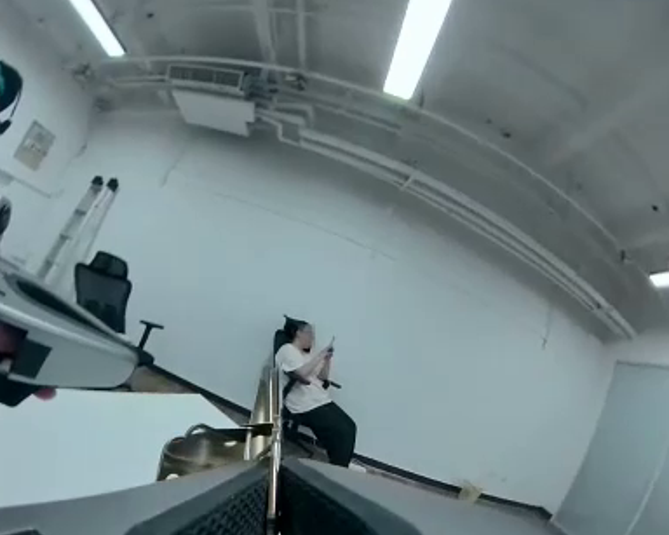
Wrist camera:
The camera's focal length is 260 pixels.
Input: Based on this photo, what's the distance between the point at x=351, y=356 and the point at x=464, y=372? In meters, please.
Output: 1.24
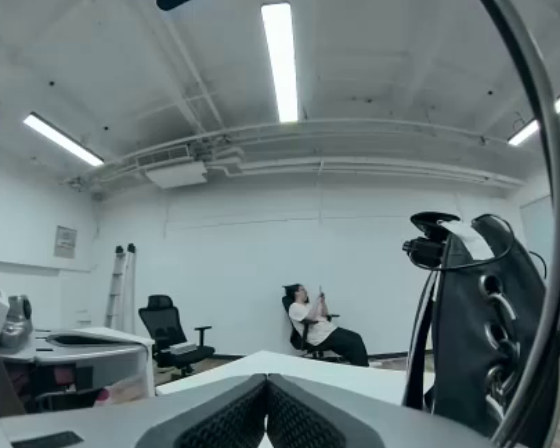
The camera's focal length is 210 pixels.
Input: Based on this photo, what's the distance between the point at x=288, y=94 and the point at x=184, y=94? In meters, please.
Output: 1.34
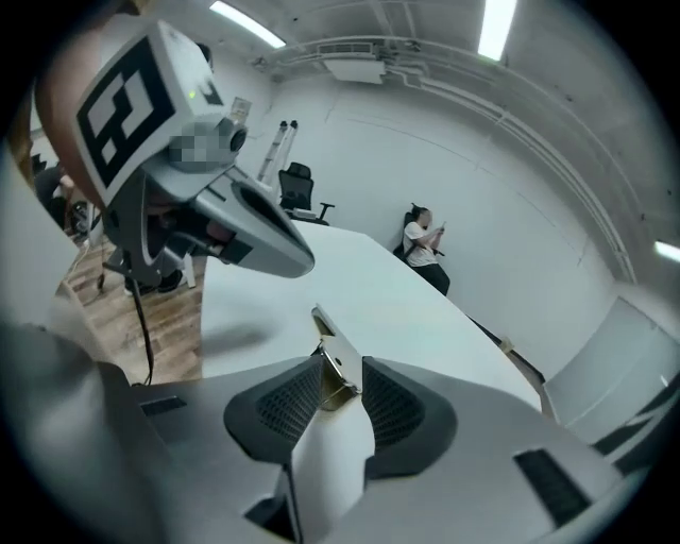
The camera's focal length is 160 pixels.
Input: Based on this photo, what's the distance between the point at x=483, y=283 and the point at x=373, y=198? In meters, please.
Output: 2.11
